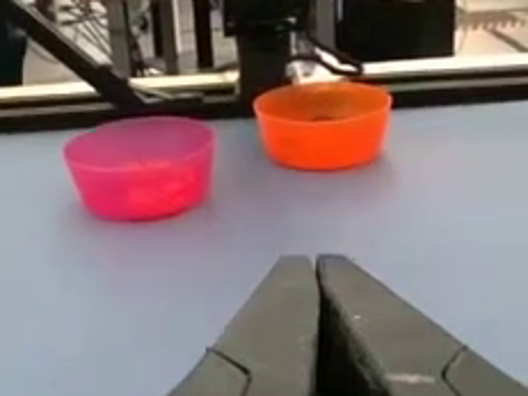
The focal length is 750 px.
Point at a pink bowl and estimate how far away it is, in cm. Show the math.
Position in the image: (138, 186)
Endpoints: (71, 177), (210, 162)
Size in pixels = √((210 - 71)² + (177 - 162)²) = 140 px
Actual size ≈ 10.2 cm
Depth = focal length × actual size / size in pixels = 750 × 10.2 / 140 = 54.6 cm
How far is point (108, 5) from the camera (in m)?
2.022
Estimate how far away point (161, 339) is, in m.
0.398
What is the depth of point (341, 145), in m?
0.596
